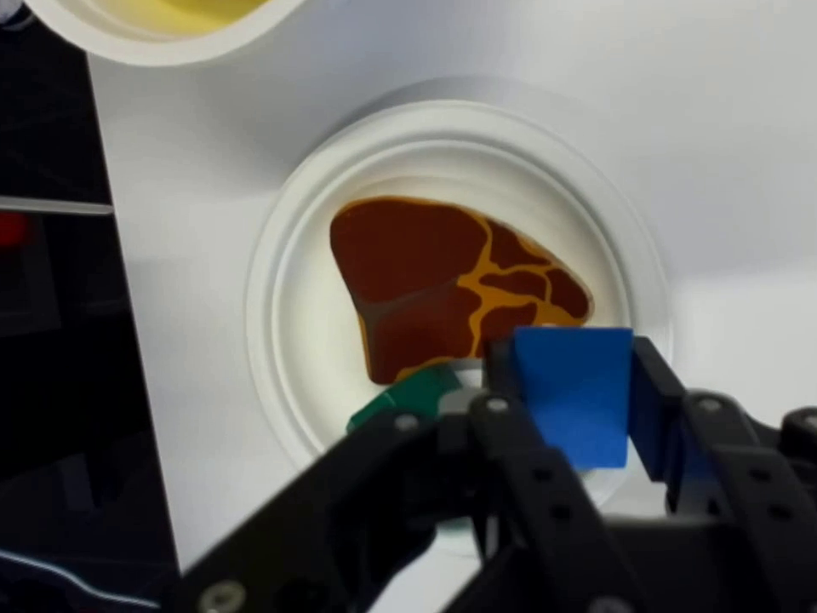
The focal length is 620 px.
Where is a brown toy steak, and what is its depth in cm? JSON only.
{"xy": [421, 277], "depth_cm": 20.9}
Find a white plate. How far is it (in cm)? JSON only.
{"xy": [306, 293], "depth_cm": 23.2}
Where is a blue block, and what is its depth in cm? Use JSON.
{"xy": [579, 403], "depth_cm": 15.5}
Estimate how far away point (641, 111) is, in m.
0.196
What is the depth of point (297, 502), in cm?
9.7
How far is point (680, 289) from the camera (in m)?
0.197
